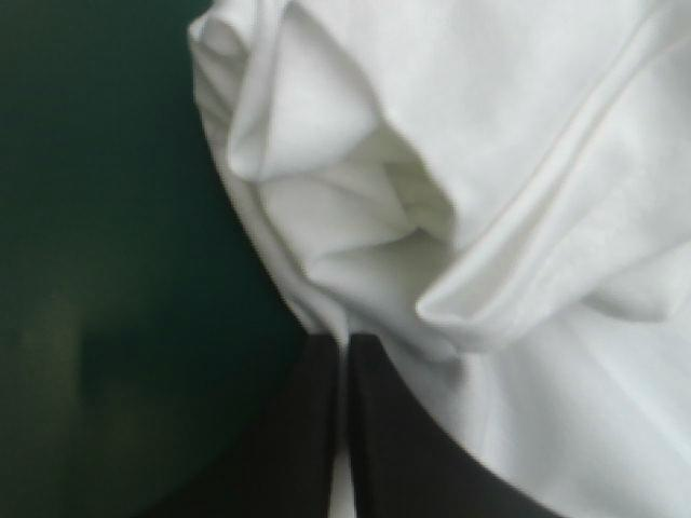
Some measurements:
- How far off is pixel (199, 182) from whoever took this picture, in inches? No need to be exact.
- 5 in
- Depth reading at pixel (148, 427), in inches? No need to be exact.
- 5 in
- If I drew a straight line from pixel (116, 389) to pixel (179, 27), how long would it be, in inches? No need to be exact.
- 3 in
- Estimate how far from the lens pixel (288, 271) is. [inches] No need to be exact.
- 5 in
- What depth would a depth sensor at the camera report for pixel (116, 389), in inches? No need to be exact.
- 5 in
- Distance, pixel (199, 182) to pixel (80, 213), in inches? No need to be exact.
- 1 in
- Say the depth of pixel (106, 305). [inches] No need to be exact.
- 5 in
- Say the depth of pixel (179, 27). [inches] No need to be exact.
- 5 in
